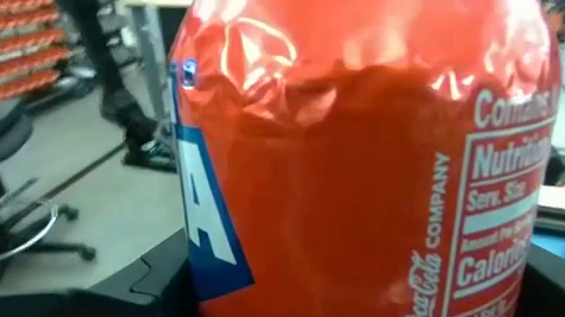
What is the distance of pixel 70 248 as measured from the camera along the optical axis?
5.656 feet

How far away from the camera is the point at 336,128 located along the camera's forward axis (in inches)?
2.15

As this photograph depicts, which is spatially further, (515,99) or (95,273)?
(95,273)

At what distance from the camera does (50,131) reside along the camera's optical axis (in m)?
2.962

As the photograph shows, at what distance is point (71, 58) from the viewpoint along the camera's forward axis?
353.2cm

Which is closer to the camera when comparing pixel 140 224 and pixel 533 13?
pixel 533 13

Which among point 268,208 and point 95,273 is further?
point 95,273

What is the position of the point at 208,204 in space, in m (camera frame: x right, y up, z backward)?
(-0.012, -0.008, -0.066)

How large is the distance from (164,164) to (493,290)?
2.821 ft

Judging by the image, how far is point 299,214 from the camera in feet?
0.193

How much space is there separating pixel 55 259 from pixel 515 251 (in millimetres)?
2054

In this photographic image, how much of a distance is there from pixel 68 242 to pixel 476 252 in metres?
2.125

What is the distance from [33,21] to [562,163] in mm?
3726

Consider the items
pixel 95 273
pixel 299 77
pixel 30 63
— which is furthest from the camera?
pixel 30 63

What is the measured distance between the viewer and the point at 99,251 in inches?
71.71

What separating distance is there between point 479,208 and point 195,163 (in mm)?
47

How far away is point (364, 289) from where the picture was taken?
6.0cm

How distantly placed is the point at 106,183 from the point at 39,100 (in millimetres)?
1433

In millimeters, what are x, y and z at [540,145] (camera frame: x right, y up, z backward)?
(44, 2, -62)

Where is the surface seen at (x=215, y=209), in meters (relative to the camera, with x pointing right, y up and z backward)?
(-0.011, -0.009, -0.065)

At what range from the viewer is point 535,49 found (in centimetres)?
5.8

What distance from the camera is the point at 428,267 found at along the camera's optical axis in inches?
2.33

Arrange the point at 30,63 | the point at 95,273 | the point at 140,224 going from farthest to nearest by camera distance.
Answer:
the point at 30,63, the point at 140,224, the point at 95,273
